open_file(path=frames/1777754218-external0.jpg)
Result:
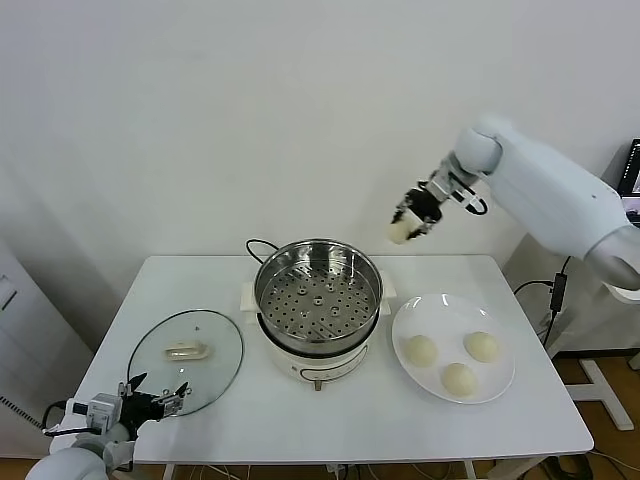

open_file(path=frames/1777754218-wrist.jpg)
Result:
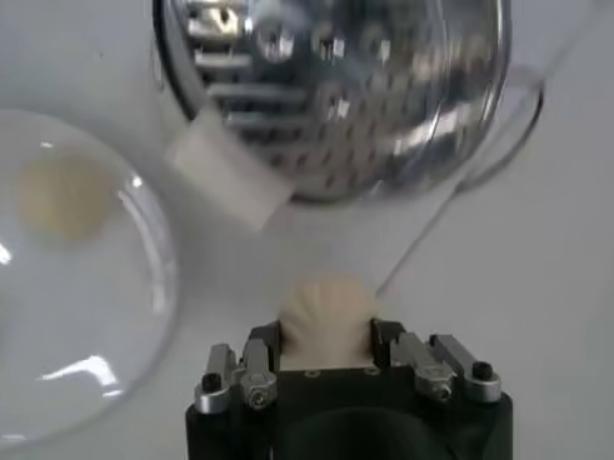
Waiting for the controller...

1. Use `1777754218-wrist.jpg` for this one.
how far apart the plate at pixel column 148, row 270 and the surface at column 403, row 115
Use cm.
31.3
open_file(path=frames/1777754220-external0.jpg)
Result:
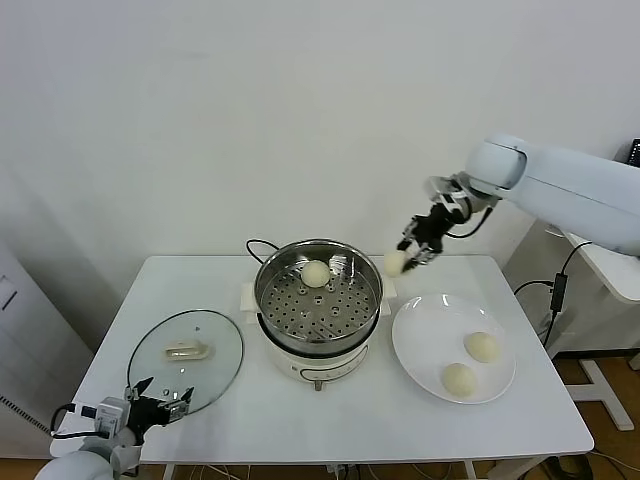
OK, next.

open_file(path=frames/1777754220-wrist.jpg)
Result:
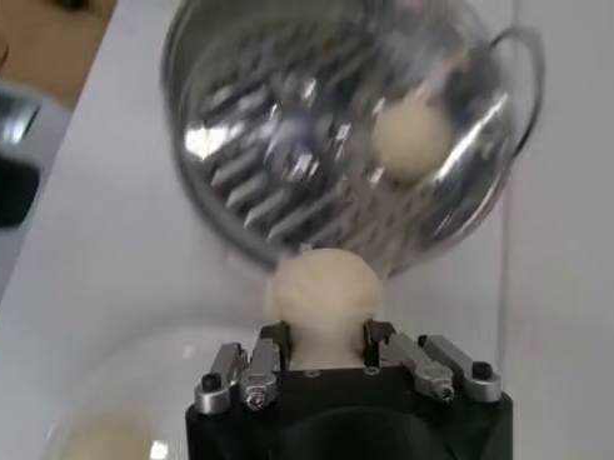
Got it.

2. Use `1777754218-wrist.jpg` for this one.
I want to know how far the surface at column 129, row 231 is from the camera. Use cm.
44.0
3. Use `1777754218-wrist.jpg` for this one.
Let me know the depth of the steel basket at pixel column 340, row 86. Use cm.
38.0
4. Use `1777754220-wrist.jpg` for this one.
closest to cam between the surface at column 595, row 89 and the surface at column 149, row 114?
surface at column 149, row 114
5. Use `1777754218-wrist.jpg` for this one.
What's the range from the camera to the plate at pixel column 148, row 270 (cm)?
45.1
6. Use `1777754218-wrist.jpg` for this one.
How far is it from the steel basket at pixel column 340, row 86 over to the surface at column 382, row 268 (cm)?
29.8
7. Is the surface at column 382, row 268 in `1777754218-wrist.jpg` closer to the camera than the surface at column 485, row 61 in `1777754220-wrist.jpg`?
No
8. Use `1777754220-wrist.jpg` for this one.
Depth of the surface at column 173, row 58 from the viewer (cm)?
31.7
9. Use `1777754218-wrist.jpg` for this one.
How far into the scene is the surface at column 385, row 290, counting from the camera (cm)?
60.1
